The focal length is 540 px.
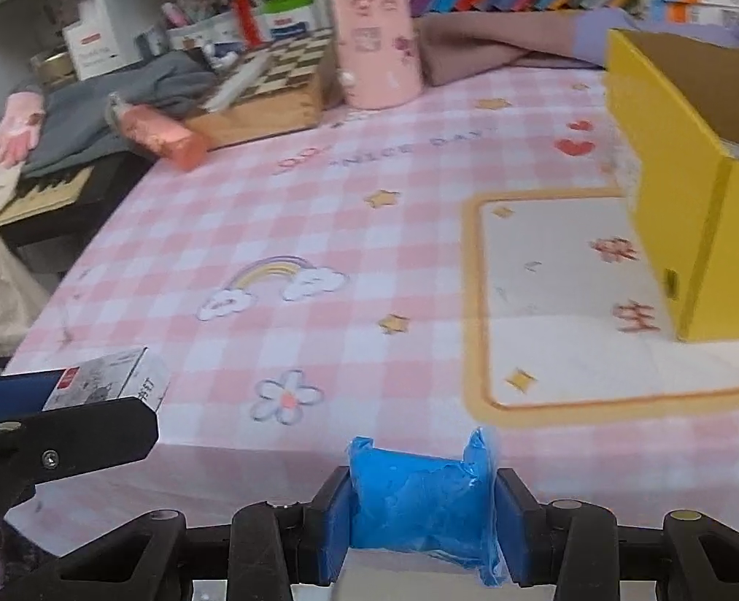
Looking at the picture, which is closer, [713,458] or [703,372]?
[713,458]

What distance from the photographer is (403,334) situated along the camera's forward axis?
0.315 m

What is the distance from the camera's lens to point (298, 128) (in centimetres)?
56.3

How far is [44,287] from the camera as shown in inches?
26.37

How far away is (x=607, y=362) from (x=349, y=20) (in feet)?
1.391

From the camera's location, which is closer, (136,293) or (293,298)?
(293,298)

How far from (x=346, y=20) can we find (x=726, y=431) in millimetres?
496

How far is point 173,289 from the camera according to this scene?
0.398 metres

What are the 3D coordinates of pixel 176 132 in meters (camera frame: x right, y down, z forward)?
(-0.205, -0.179, 0.533)

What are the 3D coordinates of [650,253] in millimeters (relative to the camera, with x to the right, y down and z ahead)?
(179, -33, 319)

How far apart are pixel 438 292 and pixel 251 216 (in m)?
0.194

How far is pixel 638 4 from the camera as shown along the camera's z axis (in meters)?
0.627

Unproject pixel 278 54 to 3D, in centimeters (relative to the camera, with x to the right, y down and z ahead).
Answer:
(-12.6, -32.7, 66.9)

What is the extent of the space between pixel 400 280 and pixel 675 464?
20.1 cm

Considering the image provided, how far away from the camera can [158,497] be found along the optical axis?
0.318 meters

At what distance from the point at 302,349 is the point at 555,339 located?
14.7 centimetres

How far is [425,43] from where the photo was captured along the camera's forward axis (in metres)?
0.606

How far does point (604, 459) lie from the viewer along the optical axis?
0.233 m

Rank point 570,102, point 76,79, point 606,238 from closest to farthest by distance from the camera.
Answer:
point 606,238 → point 570,102 → point 76,79

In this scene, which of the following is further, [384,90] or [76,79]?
[76,79]

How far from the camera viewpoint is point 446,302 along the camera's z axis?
0.328m

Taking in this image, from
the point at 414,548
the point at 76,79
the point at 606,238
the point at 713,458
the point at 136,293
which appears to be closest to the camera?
the point at 414,548

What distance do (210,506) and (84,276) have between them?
258mm
